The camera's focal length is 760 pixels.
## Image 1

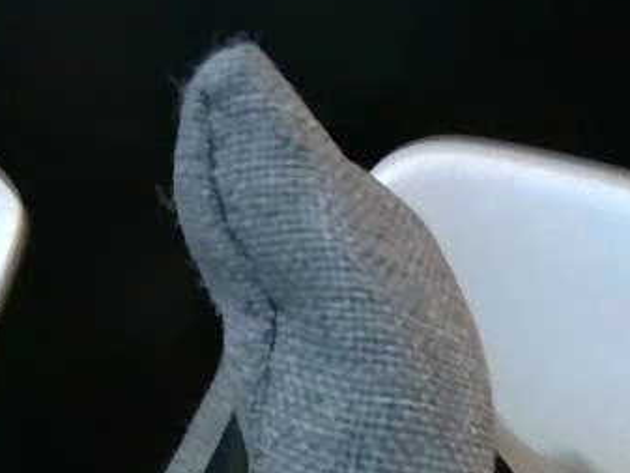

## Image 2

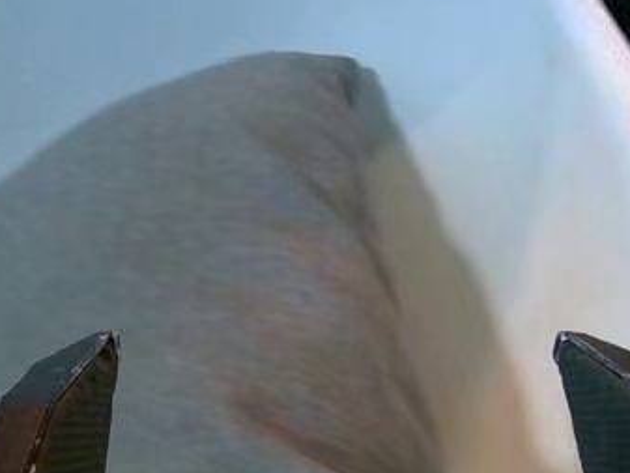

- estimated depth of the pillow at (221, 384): 226mm
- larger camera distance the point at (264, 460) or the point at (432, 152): the point at (432, 152)
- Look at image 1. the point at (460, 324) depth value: 71mm
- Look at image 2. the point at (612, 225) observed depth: 333mm
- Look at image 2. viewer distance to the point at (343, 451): 220mm
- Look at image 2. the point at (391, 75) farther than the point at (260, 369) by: 190mm
